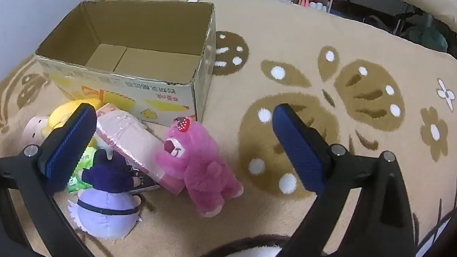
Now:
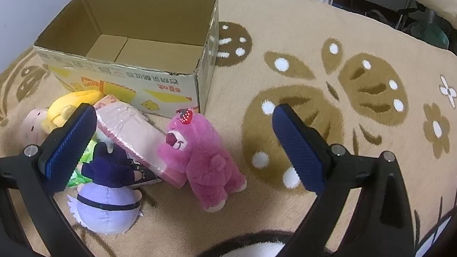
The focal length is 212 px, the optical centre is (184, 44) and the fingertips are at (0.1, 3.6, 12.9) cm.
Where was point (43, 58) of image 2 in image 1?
[43, 66]
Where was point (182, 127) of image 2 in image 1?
[180, 135]
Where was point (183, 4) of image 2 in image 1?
[180, 14]
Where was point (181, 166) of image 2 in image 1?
[179, 173]
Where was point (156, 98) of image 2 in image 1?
[154, 107]
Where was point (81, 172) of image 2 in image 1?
[81, 178]
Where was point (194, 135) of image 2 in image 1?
[191, 142]
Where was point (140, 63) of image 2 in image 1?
[138, 73]
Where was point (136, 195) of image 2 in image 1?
[135, 200]
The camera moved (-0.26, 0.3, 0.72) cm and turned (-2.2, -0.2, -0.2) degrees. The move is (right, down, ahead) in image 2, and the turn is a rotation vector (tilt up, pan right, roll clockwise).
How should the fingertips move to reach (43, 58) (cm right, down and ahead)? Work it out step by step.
In image 1: (43, 66)
Lens distortion: too large to triangulate
Depth ≈ 26.9 cm
Right of the camera ≈ -21.5 cm
Down from the camera ≈ 2.1 cm
Offset = (right, down, depth) − fingertips = (-21.5, 2.1, 26.9) − (0.1, 3.6, 12.9) = (-21.6, -1.5, 14.0) cm
Between the fingers? no
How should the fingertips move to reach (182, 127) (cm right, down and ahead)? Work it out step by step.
In image 1: (180, 135)
Lens distortion: small
With the camera's turn undone = (180, 135) rotated by (2.2, 0.2, 0.2) degrees = (180, 125)
Disparity in x = 180 − 182 = -2 px, too small to triangulate
Depth ≈ 21.4 cm
Right of the camera ≈ -0.2 cm
Down from the camera ≈ 8.9 cm
Offset = (right, down, depth) − fingertips = (-0.2, 8.9, 21.4) − (0.1, 3.6, 12.9) = (-0.3, 5.3, 8.5) cm
Between the fingers? no
